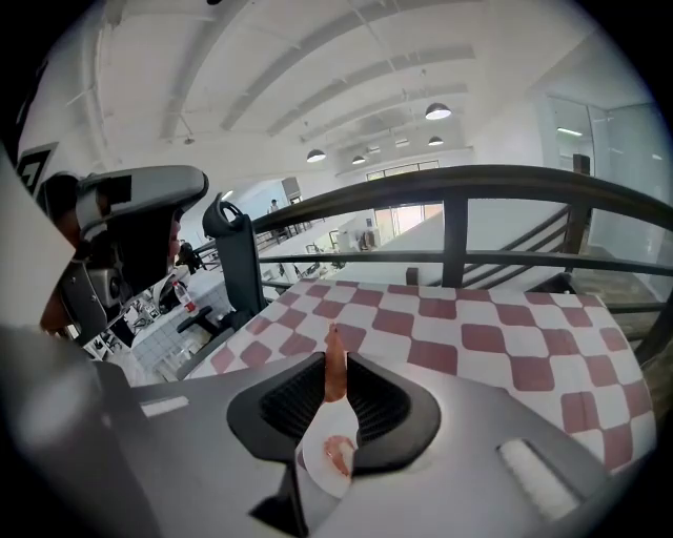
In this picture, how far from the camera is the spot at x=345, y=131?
176.6 inches
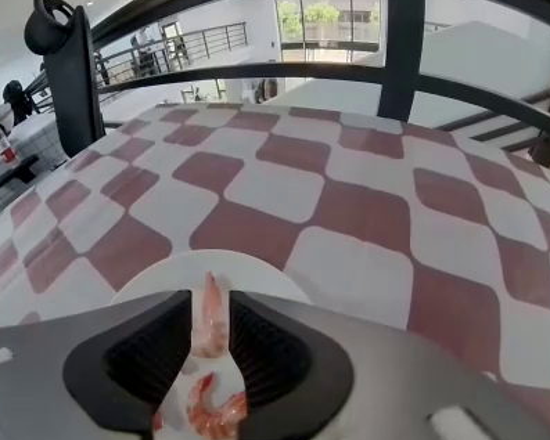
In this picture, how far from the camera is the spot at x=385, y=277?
6.0 inches
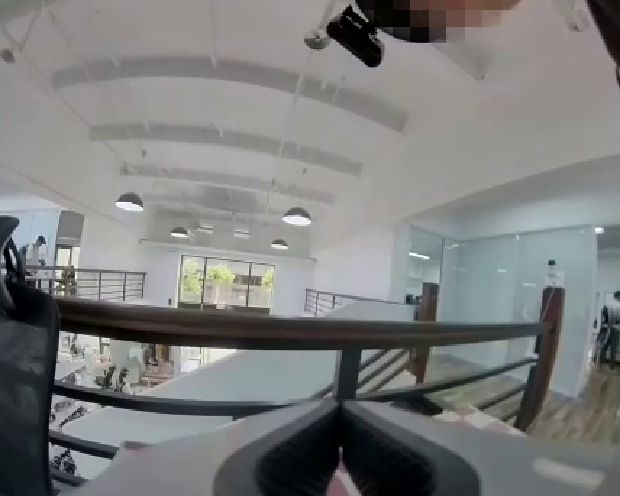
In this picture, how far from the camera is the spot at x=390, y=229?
143.2 inches
